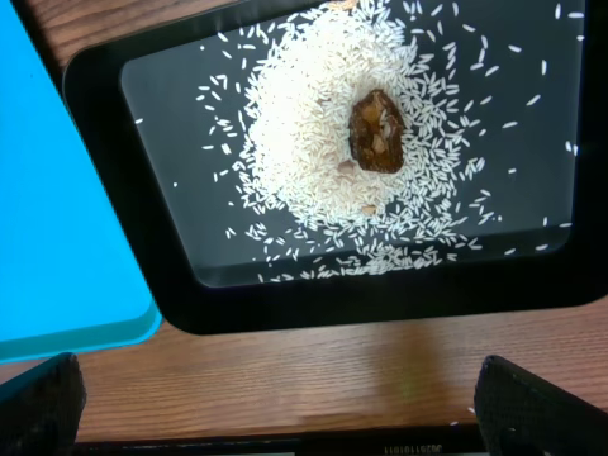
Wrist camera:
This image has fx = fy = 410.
[request] Looking at the image, how far left or right of the fingertips is the black tray at (x=564, y=278)? No need to be exact.
[reply] right: 17 centimeters
[request] How far must the end effector move forward until its tips are level with the black tray at (x=564, y=278)? No need to be exact.
[reply] approx. 14 centimeters
